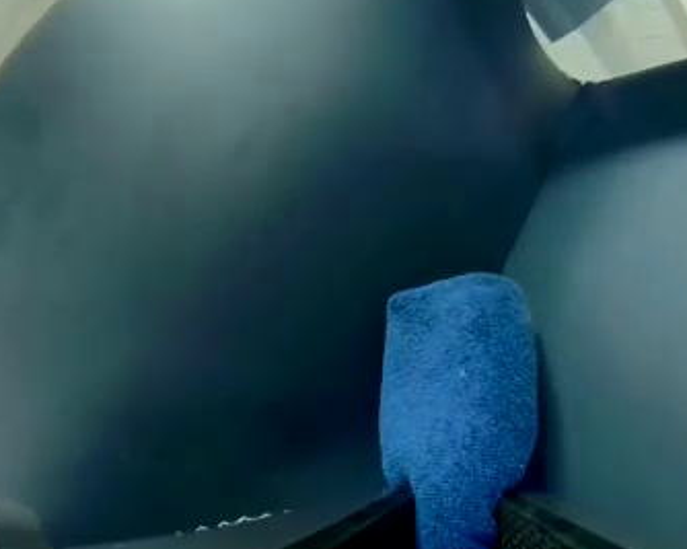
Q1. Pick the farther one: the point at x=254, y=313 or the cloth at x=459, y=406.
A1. That's the point at x=254, y=313.

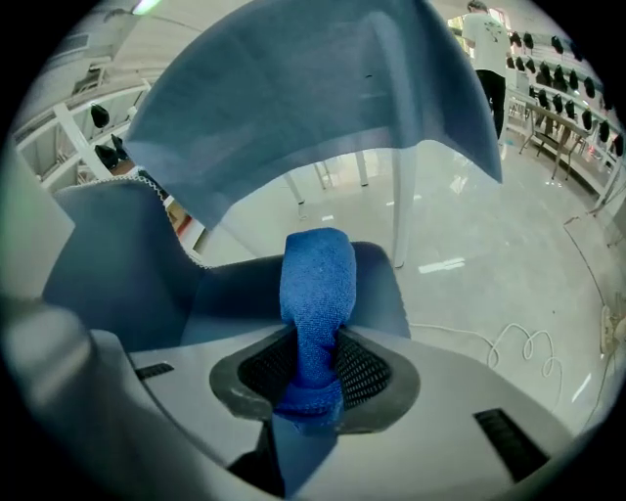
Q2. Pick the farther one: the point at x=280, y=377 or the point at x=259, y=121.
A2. That's the point at x=259, y=121.

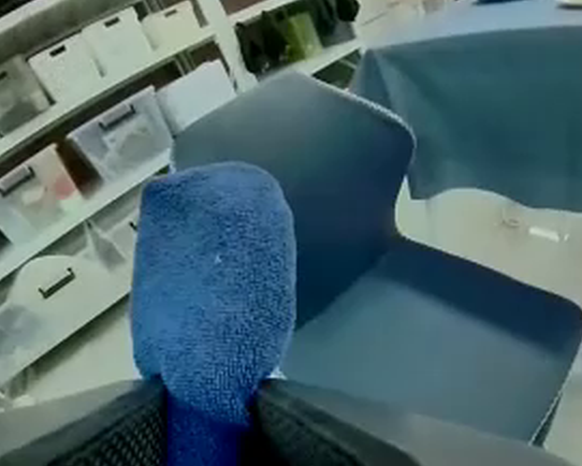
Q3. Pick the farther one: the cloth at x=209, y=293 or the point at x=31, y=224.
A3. That's the point at x=31, y=224.

